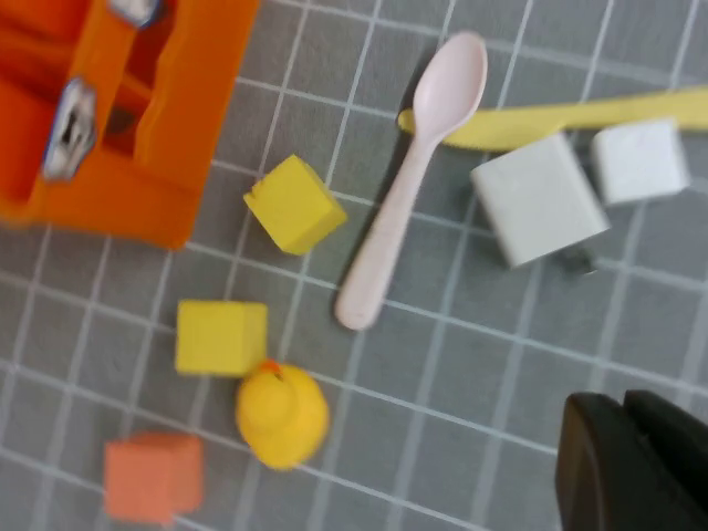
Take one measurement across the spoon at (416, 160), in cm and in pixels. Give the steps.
Real size ≈ 16.7 cm
Opposite edges: (340, 321), (477, 34)
Size in the image = √((477 - 340)² + (321 - 34)²) = 318 px
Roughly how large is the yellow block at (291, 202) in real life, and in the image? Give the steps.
Real size ≈ 4.4 cm
Opposite edges: (270, 174), (320, 240)
Size in the image = √((320 - 270)² + (240 - 174)²) = 83 px
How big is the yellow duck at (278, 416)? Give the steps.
Real size ≈ 4.6 cm
Opposite edges: (250, 445), (314, 380)
Size in the image = √((314 - 250)² + (445 - 380)²) = 91 px
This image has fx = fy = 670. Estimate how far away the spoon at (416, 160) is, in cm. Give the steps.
Depth = focal length × real size / size in the image = 670 × 16.7 / 318 = 35.2 cm
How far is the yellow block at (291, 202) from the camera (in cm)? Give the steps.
Depth = focal length × real size / size in the image = 670 × 4.4 / 83 = 35.5 cm
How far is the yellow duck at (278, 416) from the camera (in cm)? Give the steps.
Depth = focal length × real size / size in the image = 670 × 4.6 / 91 = 33.9 cm
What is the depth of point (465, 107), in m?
0.347
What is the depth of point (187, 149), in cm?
34.5
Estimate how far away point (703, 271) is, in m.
0.323
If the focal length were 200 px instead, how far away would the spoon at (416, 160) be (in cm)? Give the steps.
Depth = focal length × real size / size in the image = 200 × 16.7 / 318 = 10.5 cm
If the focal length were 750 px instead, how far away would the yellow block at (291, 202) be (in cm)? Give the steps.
Depth = focal length × real size / size in the image = 750 × 4.4 / 83 = 39.8 cm
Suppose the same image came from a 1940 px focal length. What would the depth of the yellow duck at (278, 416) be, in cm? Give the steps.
Depth = focal length × real size / size in the image = 1940 × 4.6 / 91 = 98.1 cm
